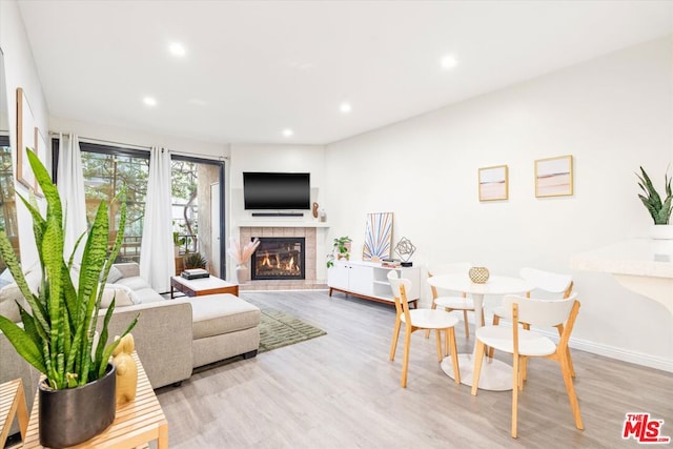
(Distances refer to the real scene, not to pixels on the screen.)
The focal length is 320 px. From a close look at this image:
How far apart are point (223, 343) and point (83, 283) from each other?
1.81 m

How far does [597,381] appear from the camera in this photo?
234 cm

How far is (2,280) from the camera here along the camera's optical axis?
1597mm

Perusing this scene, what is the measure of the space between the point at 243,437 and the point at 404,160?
375cm

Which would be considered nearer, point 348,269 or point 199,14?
point 199,14

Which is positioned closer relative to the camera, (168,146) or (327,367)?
(327,367)

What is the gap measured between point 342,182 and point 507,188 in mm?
2776

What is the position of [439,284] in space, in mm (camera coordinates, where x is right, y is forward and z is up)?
(783, 2455, -458)

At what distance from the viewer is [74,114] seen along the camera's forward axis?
4.22 meters

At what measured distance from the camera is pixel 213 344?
2551 millimetres

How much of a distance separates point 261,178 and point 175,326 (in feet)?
12.5

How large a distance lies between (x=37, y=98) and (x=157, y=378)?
2.96 meters

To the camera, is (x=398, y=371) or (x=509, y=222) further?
(x=509, y=222)

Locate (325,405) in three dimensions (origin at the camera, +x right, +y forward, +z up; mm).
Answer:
(-71, 2059, -1158)

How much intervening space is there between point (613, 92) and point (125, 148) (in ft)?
19.7

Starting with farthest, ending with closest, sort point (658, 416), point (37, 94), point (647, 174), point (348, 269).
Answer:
1. point (348, 269)
2. point (37, 94)
3. point (647, 174)
4. point (658, 416)

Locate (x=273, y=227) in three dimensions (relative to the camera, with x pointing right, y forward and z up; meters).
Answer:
(-1.14, 5.85, -0.06)

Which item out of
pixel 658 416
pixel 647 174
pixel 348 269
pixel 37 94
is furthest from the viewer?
pixel 348 269

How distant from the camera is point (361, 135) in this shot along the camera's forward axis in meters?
5.20

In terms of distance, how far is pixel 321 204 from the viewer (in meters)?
5.91

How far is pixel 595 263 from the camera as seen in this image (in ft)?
3.99

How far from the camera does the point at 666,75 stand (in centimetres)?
253

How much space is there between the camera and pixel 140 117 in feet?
14.2
